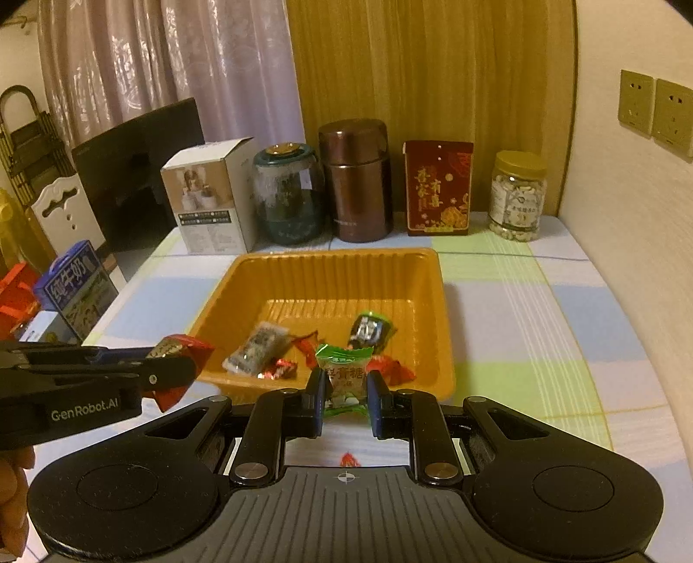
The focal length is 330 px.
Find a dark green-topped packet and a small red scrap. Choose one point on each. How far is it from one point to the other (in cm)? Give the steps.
Dark green-topped packet: at (367, 331), depth ≈ 36.4 cm
Small red scrap: at (348, 459), depth ≈ 27.0 cm
Gap across the image ≈ 11.2 cm
Depth gap = 36.4 - 27.0 = 9.4 cm
Distance = sqrt(gap across the image^2 + depth gap^2) = sqrt(11.2^2 + 9.4^2) = 14.6 cm
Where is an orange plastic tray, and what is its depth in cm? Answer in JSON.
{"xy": [338, 268], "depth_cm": 41.6}
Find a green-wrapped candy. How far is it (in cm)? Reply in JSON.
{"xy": [344, 374], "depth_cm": 13.7}
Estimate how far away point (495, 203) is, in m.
0.49
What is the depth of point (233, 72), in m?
1.10
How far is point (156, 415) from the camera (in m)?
0.32
